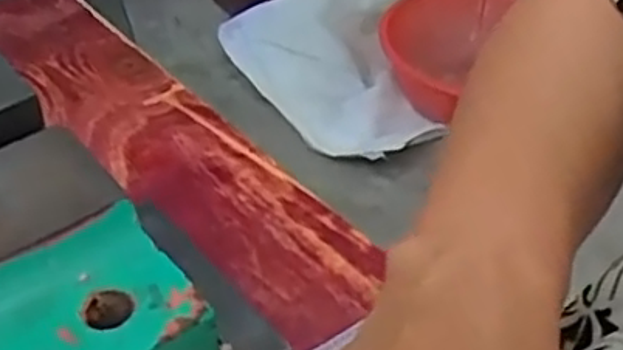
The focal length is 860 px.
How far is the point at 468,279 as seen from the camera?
0.237 m

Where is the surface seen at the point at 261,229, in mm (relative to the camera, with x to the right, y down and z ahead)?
(-21, 22, 352)

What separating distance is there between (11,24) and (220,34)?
51.16 inches

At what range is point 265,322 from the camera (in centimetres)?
31.1

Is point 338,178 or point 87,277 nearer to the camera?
point 87,277

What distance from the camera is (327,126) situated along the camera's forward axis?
58.50 inches

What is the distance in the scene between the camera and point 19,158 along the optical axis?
10.87 inches

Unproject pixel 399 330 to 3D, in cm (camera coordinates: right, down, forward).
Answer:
(2.3, 4.1, 22.9)

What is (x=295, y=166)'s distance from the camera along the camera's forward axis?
1.405m

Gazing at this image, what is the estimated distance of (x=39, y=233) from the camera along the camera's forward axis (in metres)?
0.254

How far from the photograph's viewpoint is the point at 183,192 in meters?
0.366

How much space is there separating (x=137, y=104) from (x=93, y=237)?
0.509 feet

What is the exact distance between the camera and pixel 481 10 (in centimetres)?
176.1

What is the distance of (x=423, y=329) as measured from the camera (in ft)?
0.738

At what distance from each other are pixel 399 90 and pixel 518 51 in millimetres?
1258

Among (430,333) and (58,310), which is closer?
(430,333)

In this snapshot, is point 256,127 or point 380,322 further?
point 256,127

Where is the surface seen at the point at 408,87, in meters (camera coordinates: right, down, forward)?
(0.177, -0.160, 1.583)

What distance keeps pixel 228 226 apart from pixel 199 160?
4.1cm

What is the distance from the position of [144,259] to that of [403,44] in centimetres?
140.8

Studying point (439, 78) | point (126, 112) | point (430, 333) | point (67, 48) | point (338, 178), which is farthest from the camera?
point (439, 78)

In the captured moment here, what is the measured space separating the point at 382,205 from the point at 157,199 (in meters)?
1.071

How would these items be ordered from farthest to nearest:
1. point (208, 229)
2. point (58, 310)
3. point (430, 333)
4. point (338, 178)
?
point (338, 178) → point (208, 229) → point (58, 310) → point (430, 333)
